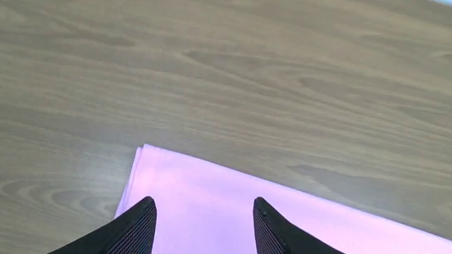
Give the along-axis distance from the fingertip plane to the pink cloth @ (202, 251). Report lengths in meters. No need to be exact. -> Approx. 0.05 m.
